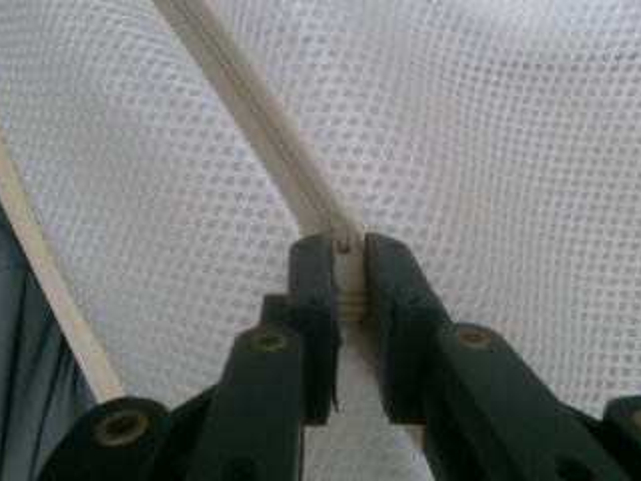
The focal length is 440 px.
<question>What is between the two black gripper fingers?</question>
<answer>The zipper's slider and pull tab are between the two black gripper fingers.</answer>
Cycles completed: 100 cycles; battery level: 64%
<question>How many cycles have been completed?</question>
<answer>100 cycles have been completed.</answer>
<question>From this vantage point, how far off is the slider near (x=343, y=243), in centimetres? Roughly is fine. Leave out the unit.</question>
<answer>11</answer>
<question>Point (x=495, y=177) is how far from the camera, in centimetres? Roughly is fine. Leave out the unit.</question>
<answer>16</answer>
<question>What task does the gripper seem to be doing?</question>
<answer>It seems to be gripping a zipper pull to open or close the zipper.</answer>
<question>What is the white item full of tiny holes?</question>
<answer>It is a piece of mesh fabric, which looks like part of a mesh bag.</answer>
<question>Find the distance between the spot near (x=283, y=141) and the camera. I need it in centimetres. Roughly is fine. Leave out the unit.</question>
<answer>13</answer>
